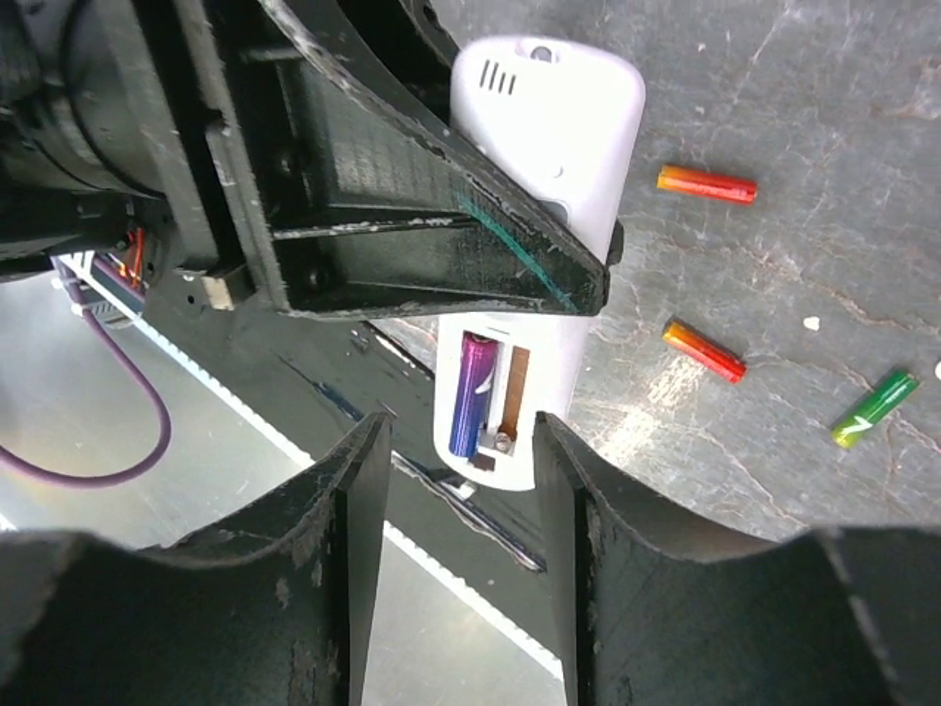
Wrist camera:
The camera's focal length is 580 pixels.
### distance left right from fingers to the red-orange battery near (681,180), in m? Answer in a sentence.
The off-center distance of the red-orange battery near (681,180) from the gripper centerline is 0.102 metres right.

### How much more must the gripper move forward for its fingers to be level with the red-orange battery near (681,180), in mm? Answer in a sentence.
The forward distance from the fingertips along the gripper's pointing direction to the red-orange battery near (681,180) is 147 millimetres.

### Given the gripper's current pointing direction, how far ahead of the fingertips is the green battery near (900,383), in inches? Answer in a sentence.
The green battery near (900,383) lies ahead of the gripper tips, along the gripper axis, by 2.7 inches.

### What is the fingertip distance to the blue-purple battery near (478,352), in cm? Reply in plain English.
Straight-line range from the fingertips to the blue-purple battery near (478,352): 2.7 centimetres.

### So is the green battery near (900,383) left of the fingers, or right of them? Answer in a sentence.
Compared with the jaws, the green battery near (900,383) is off to the right.

